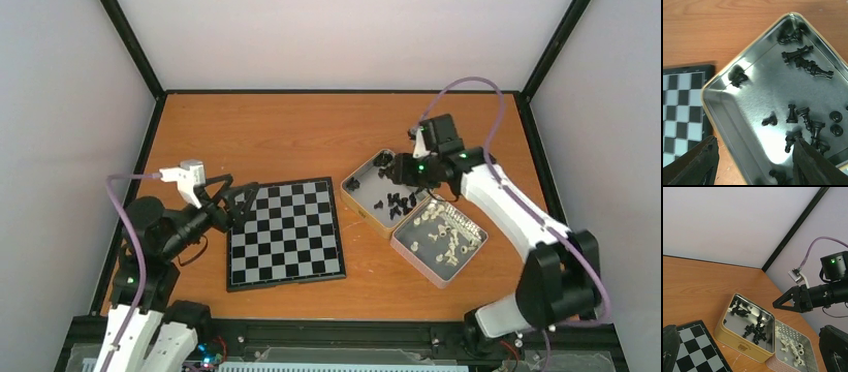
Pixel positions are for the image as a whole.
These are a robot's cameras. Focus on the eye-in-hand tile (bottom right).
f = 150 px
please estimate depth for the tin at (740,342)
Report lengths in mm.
419
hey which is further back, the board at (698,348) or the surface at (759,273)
surface at (759,273)
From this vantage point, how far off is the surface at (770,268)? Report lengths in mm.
1069
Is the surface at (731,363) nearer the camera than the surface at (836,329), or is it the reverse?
surface at (836,329)
